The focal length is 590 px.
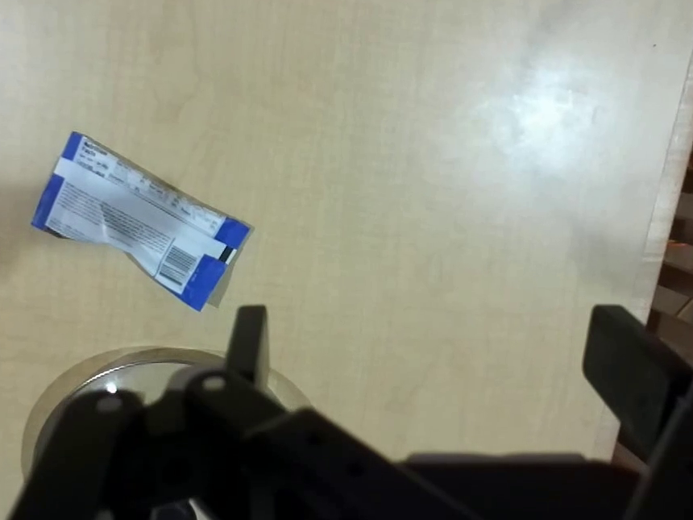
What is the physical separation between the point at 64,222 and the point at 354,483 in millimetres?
382

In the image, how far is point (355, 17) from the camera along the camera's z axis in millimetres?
409

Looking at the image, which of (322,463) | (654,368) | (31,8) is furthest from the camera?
(31,8)

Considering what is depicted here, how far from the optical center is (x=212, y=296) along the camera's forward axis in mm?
445

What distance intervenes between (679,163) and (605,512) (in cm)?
44.0

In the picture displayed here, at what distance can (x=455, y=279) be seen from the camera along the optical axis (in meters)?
0.462

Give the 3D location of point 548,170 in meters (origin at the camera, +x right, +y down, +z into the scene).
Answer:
(0.150, -0.066, 0.448)

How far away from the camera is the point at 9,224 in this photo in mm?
419

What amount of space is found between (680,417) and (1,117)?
0.440 m

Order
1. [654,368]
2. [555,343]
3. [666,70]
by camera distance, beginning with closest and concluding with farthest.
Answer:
[654,368]
[666,70]
[555,343]

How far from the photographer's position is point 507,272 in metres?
0.464

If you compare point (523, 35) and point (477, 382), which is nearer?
point (523, 35)

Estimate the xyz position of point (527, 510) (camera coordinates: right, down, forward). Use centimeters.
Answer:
(2.6, 3.7, 8.7)

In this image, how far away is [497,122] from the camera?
43.6 cm

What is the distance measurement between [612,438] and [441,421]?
0.150 m

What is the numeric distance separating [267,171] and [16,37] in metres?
0.189

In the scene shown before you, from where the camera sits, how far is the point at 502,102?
433 millimetres

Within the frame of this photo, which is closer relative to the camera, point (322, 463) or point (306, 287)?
point (322, 463)

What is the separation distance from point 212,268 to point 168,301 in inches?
1.88

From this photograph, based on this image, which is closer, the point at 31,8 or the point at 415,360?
the point at 31,8

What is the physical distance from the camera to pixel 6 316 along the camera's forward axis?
1.425ft

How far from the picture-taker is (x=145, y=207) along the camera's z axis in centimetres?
40.7

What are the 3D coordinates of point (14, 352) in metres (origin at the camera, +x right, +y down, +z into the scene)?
(-0.255, 0.071, 0.442)
